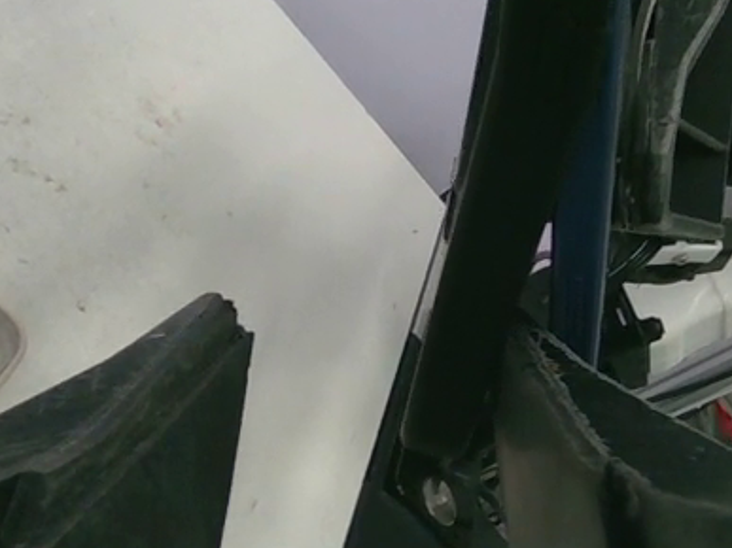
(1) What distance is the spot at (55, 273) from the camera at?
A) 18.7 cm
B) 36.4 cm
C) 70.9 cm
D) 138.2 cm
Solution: B) 36.4 cm
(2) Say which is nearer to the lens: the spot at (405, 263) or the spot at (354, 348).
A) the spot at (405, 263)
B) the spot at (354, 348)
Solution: B) the spot at (354, 348)
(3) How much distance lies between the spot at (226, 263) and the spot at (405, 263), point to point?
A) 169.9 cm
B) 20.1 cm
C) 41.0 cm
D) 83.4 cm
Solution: B) 20.1 cm
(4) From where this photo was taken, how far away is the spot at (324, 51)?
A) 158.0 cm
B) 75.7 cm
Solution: B) 75.7 cm
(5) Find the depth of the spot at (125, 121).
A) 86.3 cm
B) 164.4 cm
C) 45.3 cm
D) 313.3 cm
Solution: C) 45.3 cm
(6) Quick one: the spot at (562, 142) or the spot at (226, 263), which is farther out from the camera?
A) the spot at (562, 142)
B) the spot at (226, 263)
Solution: B) the spot at (226, 263)
